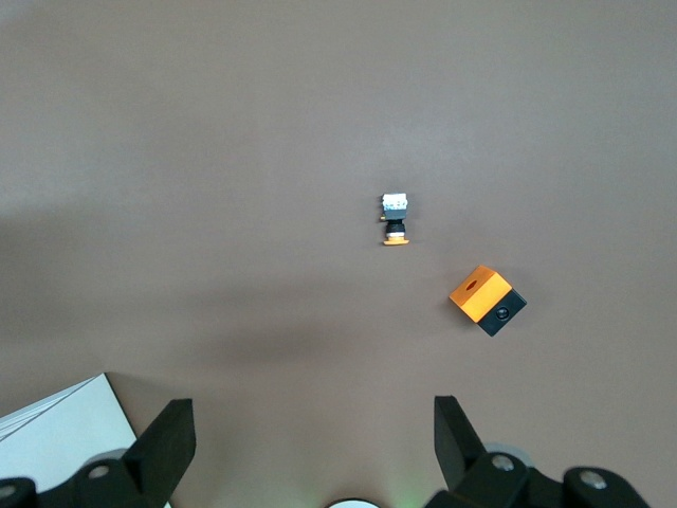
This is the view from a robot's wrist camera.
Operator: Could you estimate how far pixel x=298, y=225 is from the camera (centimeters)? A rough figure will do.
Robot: 65 cm.
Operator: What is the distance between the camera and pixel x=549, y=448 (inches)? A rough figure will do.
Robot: 27 in.
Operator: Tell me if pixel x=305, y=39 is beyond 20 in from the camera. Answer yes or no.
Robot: Yes.
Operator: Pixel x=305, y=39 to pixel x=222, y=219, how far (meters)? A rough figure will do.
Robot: 0.30 m.
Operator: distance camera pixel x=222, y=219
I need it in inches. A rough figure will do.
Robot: 26 in.
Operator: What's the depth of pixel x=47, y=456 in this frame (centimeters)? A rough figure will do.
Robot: 52 cm.
